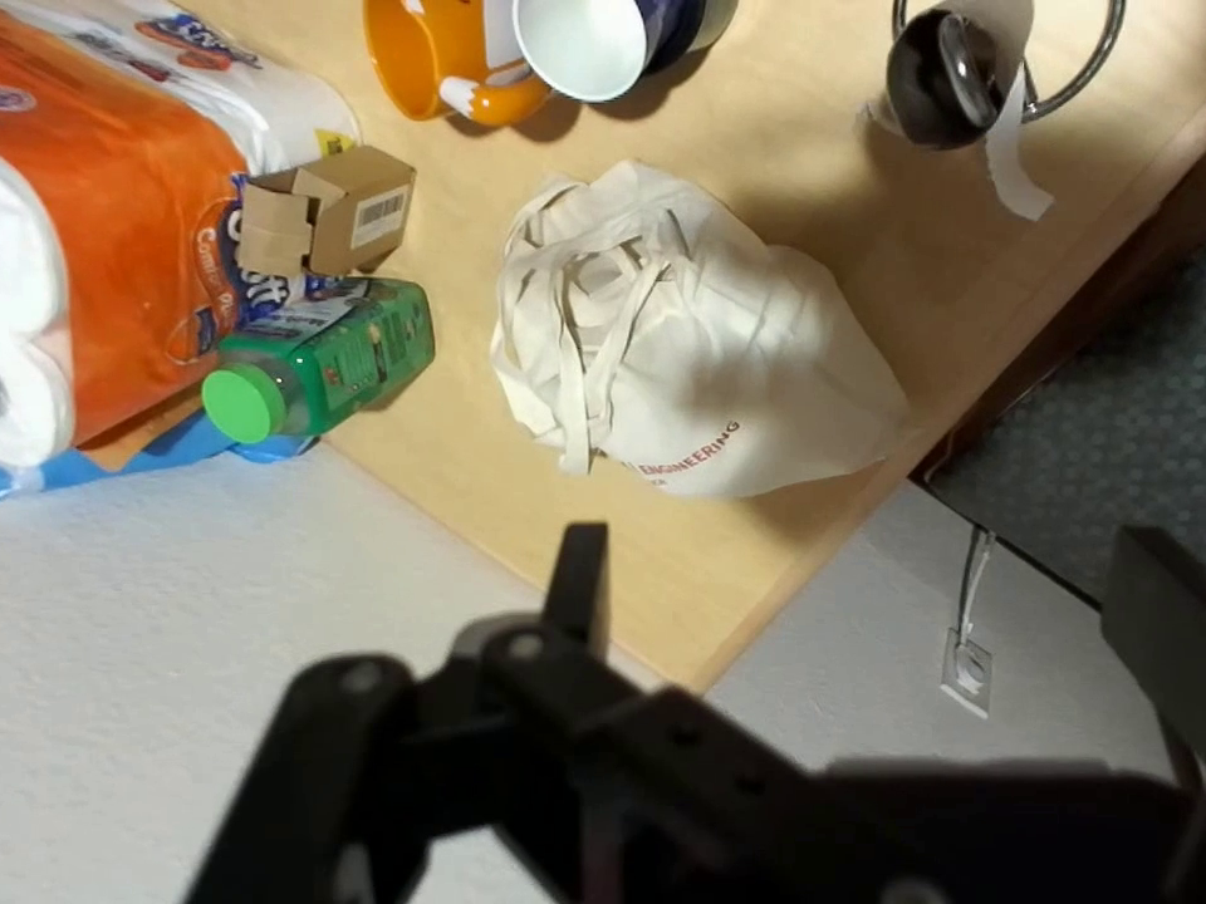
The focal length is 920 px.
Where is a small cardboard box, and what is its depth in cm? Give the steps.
Position in the image: (325, 209)
Opposite edges: (323, 159), (329, 276)
Apparent size = sqrt((329 - 323)^2 + (276 - 159)^2) = 117 px
Physical size: about 8.6 cm
Depth = focal length * physical size / apparent size = 920 * 8.6 / 117 = 67.6 cm
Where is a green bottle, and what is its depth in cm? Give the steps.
Position in the image: (337, 349)
Opposite edges: (209, 417), (428, 307)
Apparent size = sqrt((428 - 209)^2 + (417 - 307)^2) = 245 px
Physical size: about 20.5 cm
Depth = focal length * physical size / apparent size = 920 * 20.5 / 245 = 77.0 cm
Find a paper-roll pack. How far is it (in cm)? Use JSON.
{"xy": [63, 152], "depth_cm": 53.8}
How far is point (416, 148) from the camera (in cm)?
74.2
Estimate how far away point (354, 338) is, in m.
0.719
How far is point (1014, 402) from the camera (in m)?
1.020
